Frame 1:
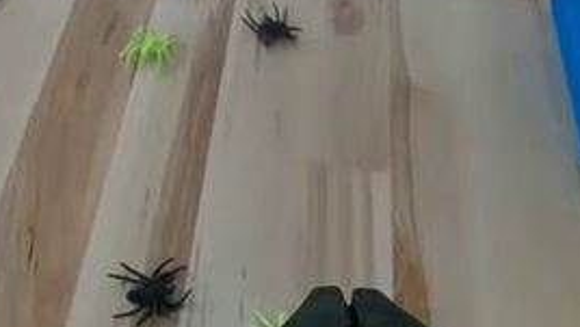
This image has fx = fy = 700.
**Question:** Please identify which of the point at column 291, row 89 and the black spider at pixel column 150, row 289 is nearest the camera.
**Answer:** It's the black spider at pixel column 150, row 289.

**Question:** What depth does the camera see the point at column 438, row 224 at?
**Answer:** 32.3 cm, roughly.

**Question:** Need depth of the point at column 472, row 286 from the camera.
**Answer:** The camera is 30.4 cm from the point at column 472, row 286.

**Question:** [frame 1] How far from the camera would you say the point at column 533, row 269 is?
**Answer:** I'd estimate 31.2 cm.

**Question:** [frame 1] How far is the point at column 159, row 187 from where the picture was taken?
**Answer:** It's 32.3 cm away.

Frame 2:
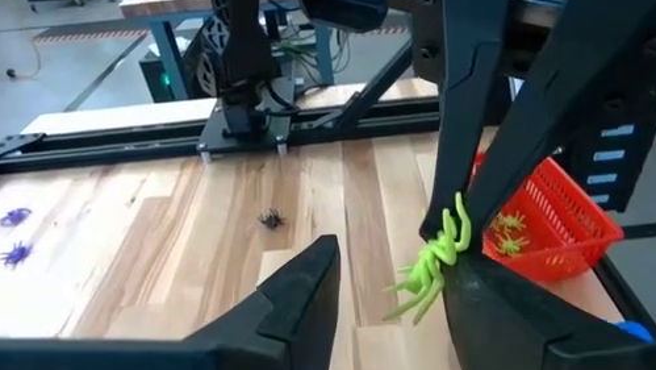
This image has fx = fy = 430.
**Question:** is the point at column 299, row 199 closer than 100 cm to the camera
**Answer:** yes

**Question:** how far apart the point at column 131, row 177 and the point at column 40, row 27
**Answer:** ~495.2 cm

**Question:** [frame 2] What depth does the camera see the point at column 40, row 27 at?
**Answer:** Around 448.4 cm.

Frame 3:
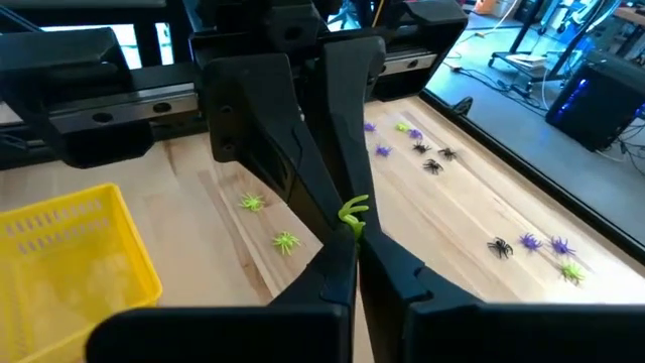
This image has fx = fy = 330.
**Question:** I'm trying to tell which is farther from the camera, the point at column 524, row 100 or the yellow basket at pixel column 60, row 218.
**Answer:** the point at column 524, row 100

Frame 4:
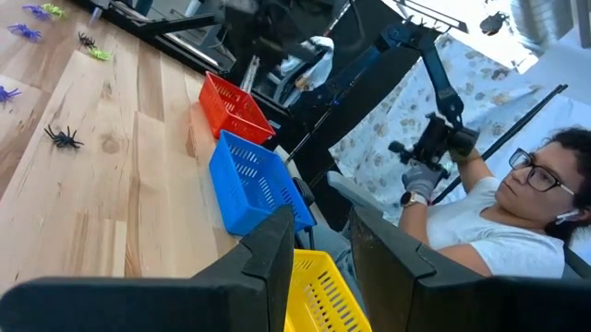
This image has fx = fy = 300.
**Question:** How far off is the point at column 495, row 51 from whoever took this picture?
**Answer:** Roughly 224.2 cm from the viewpoint.

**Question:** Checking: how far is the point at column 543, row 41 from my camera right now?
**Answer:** It's roughly 211.8 cm from the lens.

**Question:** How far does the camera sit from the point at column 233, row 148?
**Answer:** I'd say 45.0 cm.

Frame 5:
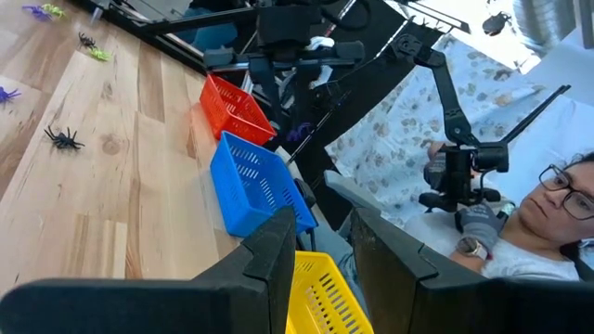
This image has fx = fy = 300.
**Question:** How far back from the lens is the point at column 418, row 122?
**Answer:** Roughly 202.6 cm.

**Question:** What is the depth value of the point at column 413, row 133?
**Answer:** 203.7 cm or so.

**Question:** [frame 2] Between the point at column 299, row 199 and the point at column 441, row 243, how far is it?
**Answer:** Estimated: 42.6 cm.

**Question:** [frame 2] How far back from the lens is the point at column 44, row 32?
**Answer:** That's 443.0 cm.

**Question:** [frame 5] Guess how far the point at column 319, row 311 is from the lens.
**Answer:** The camera is 33.9 cm from the point at column 319, row 311.

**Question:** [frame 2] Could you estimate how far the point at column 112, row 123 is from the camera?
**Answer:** 72.7 cm or so.

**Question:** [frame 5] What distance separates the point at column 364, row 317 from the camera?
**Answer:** Approximately 31.0 cm.

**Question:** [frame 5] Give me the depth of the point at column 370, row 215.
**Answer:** Looks like 9.4 cm.

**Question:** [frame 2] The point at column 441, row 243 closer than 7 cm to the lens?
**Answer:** no

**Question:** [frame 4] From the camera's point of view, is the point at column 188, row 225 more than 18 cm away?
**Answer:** yes

